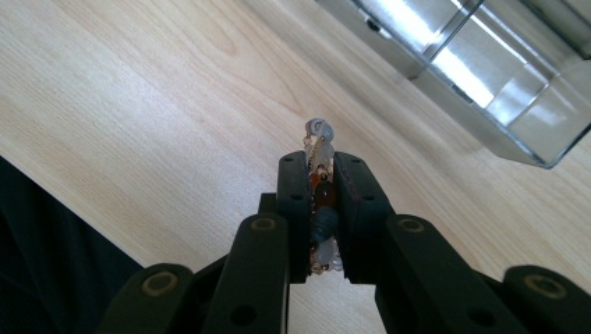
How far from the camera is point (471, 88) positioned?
0.516 ft

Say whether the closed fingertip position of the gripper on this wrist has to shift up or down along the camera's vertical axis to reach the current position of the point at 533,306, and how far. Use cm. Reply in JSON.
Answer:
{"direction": "down", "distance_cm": 1.8}

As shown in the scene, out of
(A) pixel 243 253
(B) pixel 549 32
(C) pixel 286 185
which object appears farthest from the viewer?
(B) pixel 549 32

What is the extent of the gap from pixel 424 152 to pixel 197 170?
0.126 meters

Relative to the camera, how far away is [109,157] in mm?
173

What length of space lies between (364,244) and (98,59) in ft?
0.565

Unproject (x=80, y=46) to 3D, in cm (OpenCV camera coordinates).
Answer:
(-11.8, -6.6, 16.4)

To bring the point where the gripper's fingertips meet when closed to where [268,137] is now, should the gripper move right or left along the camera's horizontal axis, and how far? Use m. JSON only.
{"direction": "left", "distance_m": 0.023}

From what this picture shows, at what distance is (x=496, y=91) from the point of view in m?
0.157

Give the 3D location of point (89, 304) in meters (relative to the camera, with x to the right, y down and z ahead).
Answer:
(-0.147, 0.099, 0.216)

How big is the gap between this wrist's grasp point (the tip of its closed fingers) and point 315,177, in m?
0.015

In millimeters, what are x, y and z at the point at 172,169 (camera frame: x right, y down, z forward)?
(-70, 1, 172)

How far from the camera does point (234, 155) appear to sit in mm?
169

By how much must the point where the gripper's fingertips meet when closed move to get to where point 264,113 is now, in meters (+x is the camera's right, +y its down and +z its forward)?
(-0.026, -0.036, 0.053)

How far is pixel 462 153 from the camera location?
0.164m

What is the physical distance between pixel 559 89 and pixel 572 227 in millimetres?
76

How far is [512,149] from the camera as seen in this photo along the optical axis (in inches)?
4.98

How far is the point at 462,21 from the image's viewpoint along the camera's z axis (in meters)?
0.153

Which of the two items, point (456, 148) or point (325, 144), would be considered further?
point (456, 148)

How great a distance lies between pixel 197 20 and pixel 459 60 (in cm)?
13.8

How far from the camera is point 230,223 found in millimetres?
175

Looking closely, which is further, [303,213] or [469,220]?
[469,220]

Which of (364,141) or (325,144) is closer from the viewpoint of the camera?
(325,144)

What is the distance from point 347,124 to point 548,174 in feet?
0.369

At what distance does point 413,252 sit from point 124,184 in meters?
0.167

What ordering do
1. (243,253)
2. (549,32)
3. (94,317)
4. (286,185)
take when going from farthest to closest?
1. (94,317)
2. (549,32)
3. (286,185)
4. (243,253)

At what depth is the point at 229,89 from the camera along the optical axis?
164 mm
